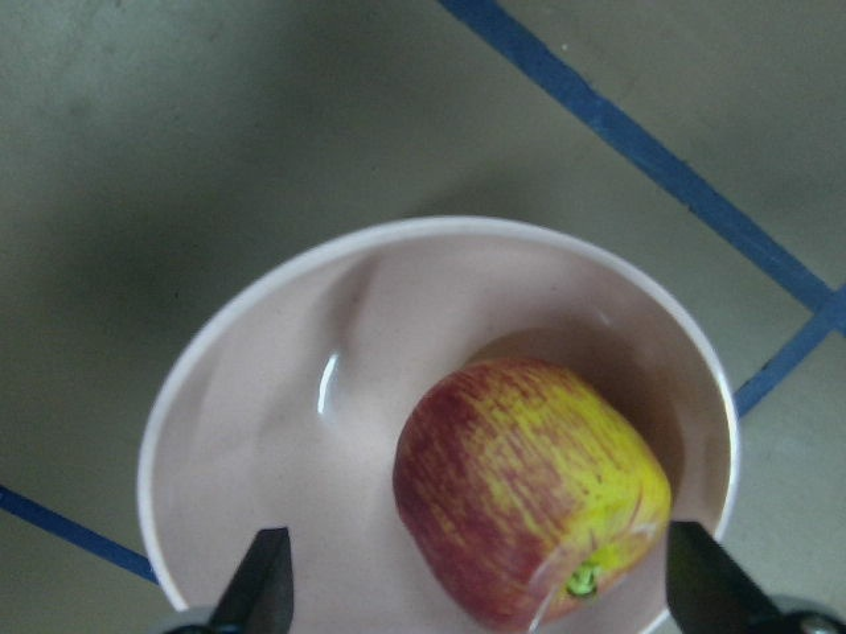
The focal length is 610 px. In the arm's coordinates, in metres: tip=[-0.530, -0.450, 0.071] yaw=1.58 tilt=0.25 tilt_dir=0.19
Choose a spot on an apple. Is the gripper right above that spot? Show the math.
Apple: pixel (529, 489)
Going straight down, the gripper lands at: (473, 538)
Offset right in the image ≈ 0.013 m
Offset up in the image ≈ 0.016 m
Image right, in the arm's axes = (cos(yaw), sin(yaw)) = (cos(1.58), sin(1.58)) = (-0.009, 1.000)
Image up, in the arm's axes = (-sin(yaw), cos(yaw)) = (-1.000, -0.009)
Move = offset right × image right + offset up × image up = 0.013 × (-0.009, 1.000) + 0.016 × (-1.000, -0.009) = (-0.016, 0.013) m
Target = tip + move = (-0.530, -0.450) + (-0.016, 0.013) = (-0.546, -0.437) m
Distance to move = √((-0.016)² + 0.013²) = 0.021 m
Lined up (within 0.02 m)? 0.021 ≥ 0.02, so no
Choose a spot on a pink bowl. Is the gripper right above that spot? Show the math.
Pink bowl: pixel (263, 436)
Going straight down, the gripper lands at: (473, 538)
Offset right in the image ≈ -0.063 m
Offset up in the image ≈ 0.006 m
Image right, in the arm's axes = (cos(yaw), sin(yaw)) = (cos(1.58), sin(1.58)) = (-0.009, 1.000)
Image up, in the arm's axes = (-sin(yaw), cos(yaw)) = (-1.000, -0.009)
Move = offset right × image right + offset up × image up = -0.063 × (-0.009, 1.000) + 0.006 × (-1.000, -0.009) = (-0.005, -0.063) m
Target = tip + move = (-0.530, -0.450) + (-0.005, -0.063) = (-0.535, -0.513) m
Distance to move = √((-0.005)² + (-0.063)²) = 0.063 m
Lined up (within 0.02 m)? 0.063 ≥ 0.02, so no
